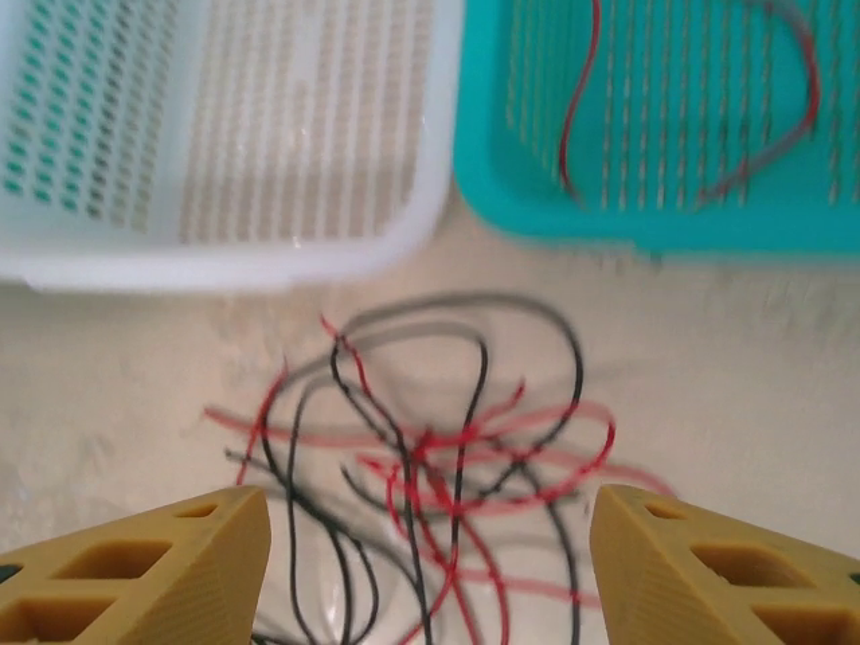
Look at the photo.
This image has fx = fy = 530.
Which of the teal basket seen at (696, 83) and the white basket seen at (198, 144) sits nearer to my fingertips?
=> The nearer one: the teal basket.
